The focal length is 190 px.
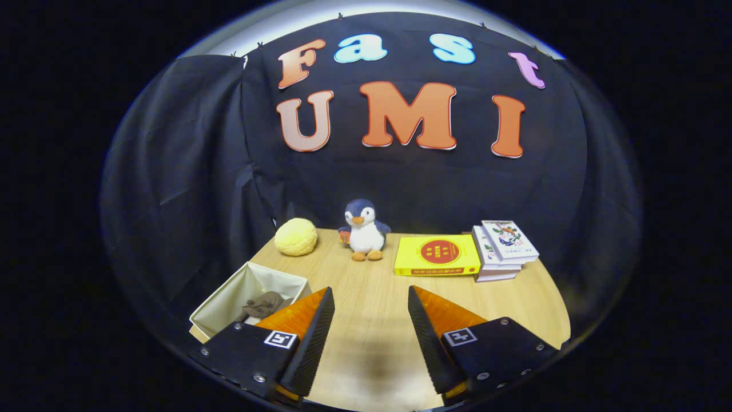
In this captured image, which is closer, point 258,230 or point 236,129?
point 236,129

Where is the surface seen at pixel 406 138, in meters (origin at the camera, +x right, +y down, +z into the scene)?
(0.133, -0.328, 0.659)

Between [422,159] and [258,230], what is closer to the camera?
[422,159]

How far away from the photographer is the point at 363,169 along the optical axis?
769 mm

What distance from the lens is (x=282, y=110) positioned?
0.702m

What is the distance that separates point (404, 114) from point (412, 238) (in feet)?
1.766

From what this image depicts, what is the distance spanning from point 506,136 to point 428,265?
642 millimetres

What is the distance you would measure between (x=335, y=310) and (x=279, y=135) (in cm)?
89.8

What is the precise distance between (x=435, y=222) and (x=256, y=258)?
787mm

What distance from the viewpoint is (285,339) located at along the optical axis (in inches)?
2.37

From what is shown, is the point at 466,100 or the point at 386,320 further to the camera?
the point at 466,100

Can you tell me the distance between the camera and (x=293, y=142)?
0.784 metres

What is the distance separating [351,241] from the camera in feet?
2.097

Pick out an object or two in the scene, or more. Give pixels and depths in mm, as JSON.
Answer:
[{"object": "plush penguin", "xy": [363, 230], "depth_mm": 618}, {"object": "light wooden table", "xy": [372, 320], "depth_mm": 405}, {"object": "dark brown shoe", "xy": [262, 305], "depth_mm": 346}, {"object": "flat yellow box", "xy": [437, 255], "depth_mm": 553}]

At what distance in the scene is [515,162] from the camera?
1.887ft

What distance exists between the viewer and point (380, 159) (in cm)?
72.9

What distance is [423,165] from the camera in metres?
0.694

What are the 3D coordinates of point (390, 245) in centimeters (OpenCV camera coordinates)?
(7.2, 13.6, 69.0)
